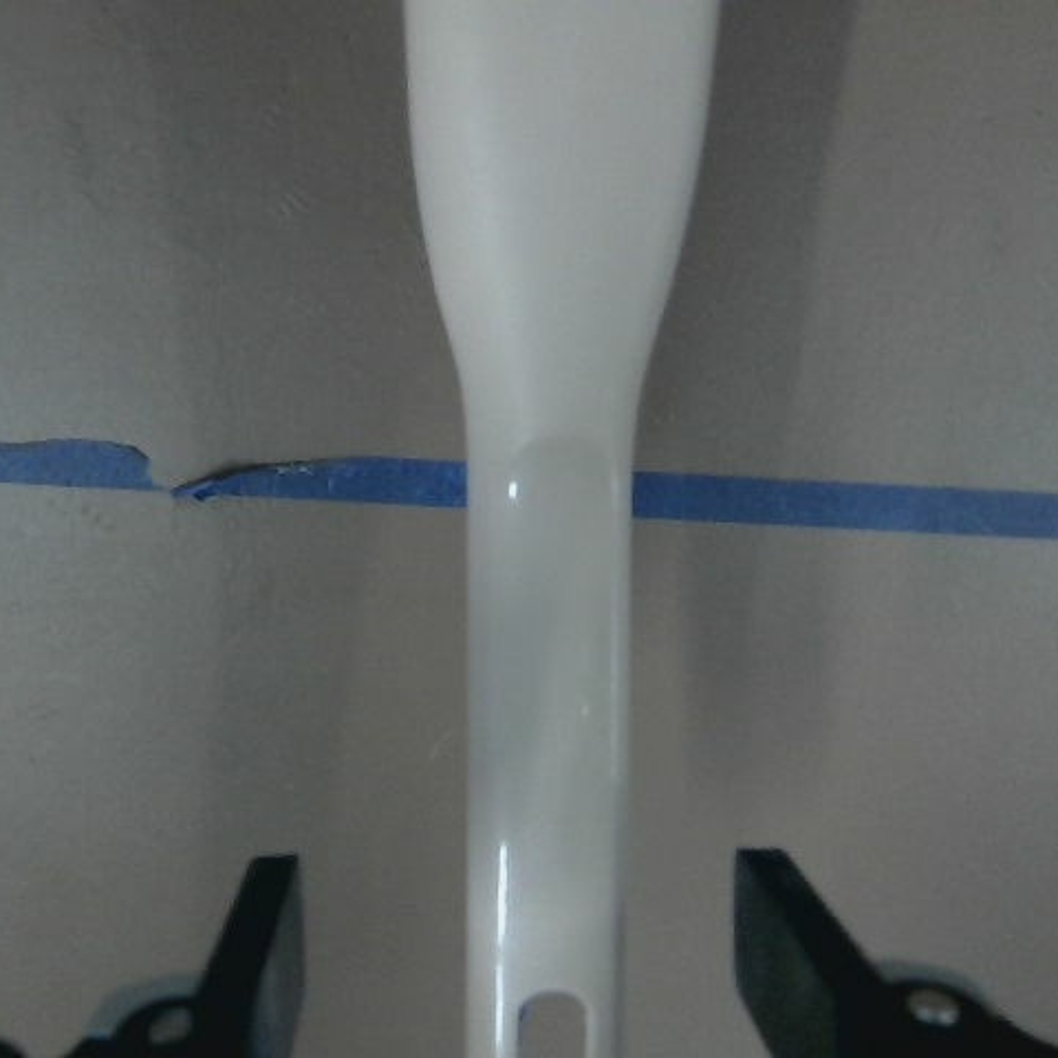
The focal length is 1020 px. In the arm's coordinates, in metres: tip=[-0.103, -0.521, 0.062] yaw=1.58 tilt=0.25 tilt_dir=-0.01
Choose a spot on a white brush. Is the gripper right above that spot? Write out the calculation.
White brush: pixel (556, 439)
Where the gripper would land: (510, 856)
Gap right in the image ≈ 0.010 m
Gap up in the image ≈ 0.064 m
Image right, in the arm's axes = (cos(yaw), sin(yaw)) = (cos(1.58), sin(1.58)) = (-0.009, 1.000)
Image up, in the arm's axes = (-sin(yaw), cos(yaw)) = (-1.000, -0.009)
Move = gap right · image right + gap up · image up = 0.010 · (-0.009, 1.000) + 0.064 · (-1.000, -0.009) = (-0.064, 0.009) m
Target = tip + move = (-0.103, -0.521) + (-0.064, 0.009) = (-0.167, -0.512) m
Length of the move = √((-0.064)² + 0.009²) = 0.065 m
Lined up (within 0.02 m)? 0.065 ≥ 0.02, so no
